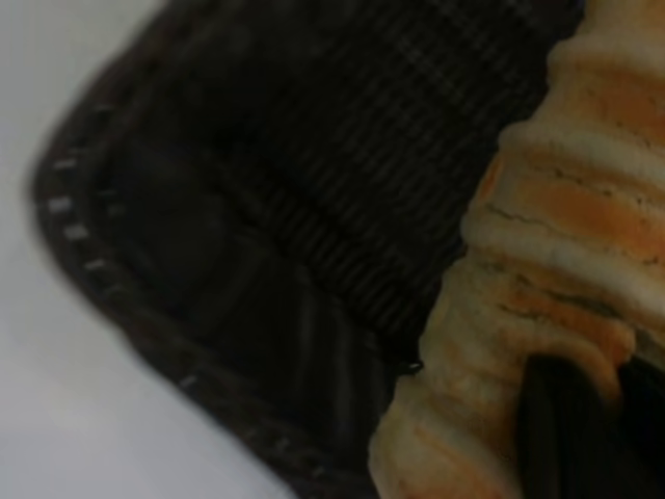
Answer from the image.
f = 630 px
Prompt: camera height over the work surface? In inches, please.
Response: 10.9 inches

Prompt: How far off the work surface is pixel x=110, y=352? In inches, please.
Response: 0.0 inches

